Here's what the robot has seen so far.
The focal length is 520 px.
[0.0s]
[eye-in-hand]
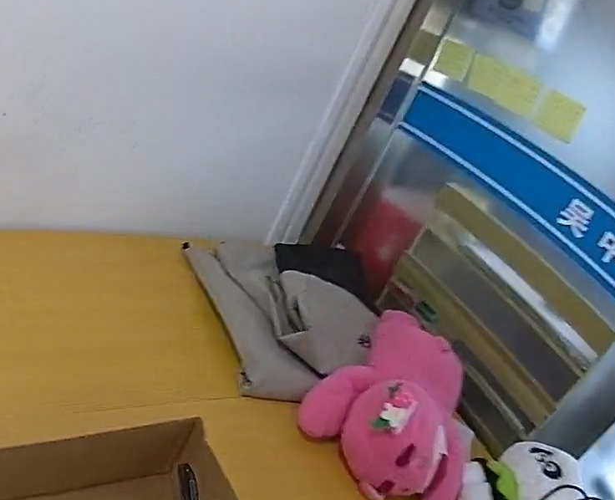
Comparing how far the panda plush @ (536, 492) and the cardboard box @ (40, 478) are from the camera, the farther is the panda plush.
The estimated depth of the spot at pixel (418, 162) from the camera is 1000 millimeters.
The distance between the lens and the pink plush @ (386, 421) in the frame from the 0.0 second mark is 537 millimeters.
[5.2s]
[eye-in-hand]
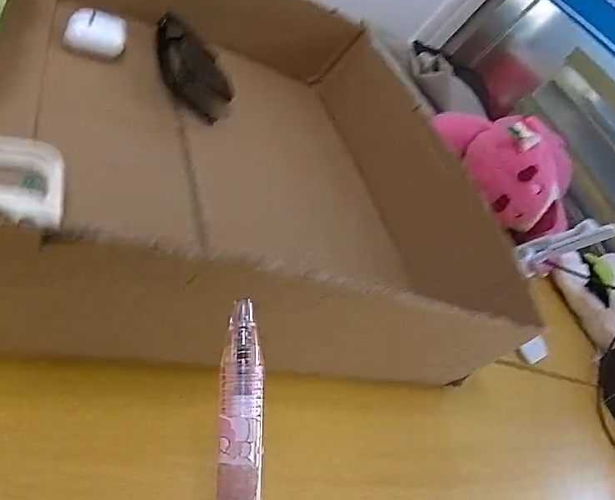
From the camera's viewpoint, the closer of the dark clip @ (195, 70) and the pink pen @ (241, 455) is the pink pen.
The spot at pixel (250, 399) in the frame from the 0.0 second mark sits 634 millimeters from the camera.
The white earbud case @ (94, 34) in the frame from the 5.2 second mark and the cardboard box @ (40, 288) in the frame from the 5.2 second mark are 261 millimeters apart.
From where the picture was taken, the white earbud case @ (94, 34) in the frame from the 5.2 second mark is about 318 millimeters away.
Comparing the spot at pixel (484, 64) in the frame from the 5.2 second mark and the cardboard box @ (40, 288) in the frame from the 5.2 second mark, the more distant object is the spot at pixel (484, 64) in the frame from the 5.2 second mark.
